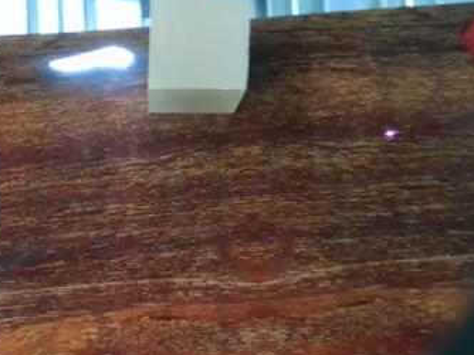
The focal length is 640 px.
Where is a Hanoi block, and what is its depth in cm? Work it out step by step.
Pixel: (200, 22)
Opposite edges: (149, 53), (247, 53)
Apparent span = 247 - 149 = 98 px
True span ≈ 5.8 cm
Distance from the camera = focal length · true span / apparent span = 640 · 5.8 / 98 = 37.9 cm
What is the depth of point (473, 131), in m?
0.438
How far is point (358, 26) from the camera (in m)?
0.445
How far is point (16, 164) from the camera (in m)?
0.435
